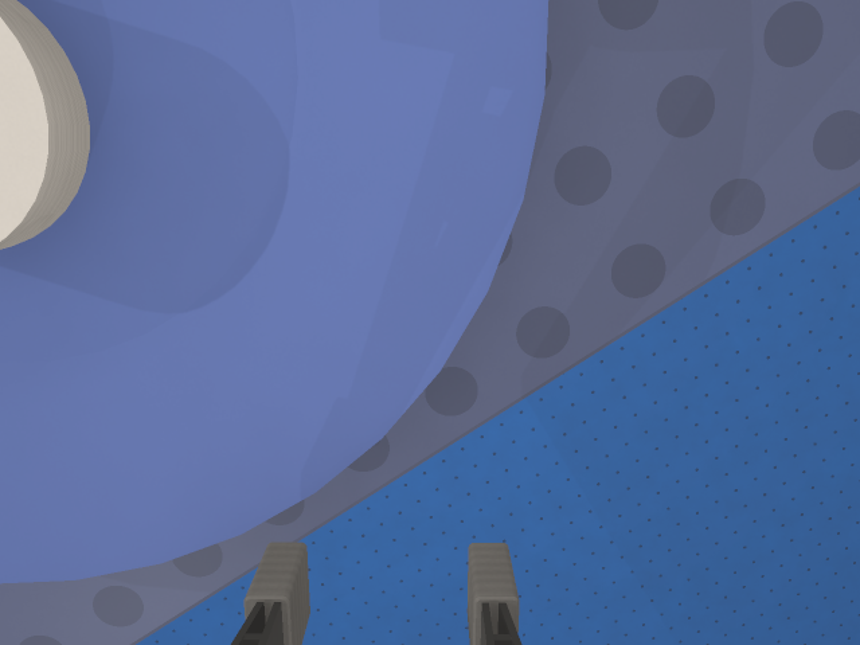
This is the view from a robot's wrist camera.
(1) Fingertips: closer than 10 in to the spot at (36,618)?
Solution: yes
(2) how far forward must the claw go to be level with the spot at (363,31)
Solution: The spot at (363,31) lies ahead of the gripper tips, along the gripper axis, by 0.8 in.
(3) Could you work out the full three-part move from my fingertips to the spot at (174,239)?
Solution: Using the gripper's own axes, the move from the fingertips to the spot at (174,239) is 2.1 in to the left, 3.1 in up and 1.0 in forward.
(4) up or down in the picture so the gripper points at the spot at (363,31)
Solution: From the wrist cam's viewpoint, getting the tool on the spot at (363,31) means going up.
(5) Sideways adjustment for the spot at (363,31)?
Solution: The left/right gap between the gripper fingers and the spot at (363,31) measures 0.2 in to the left.
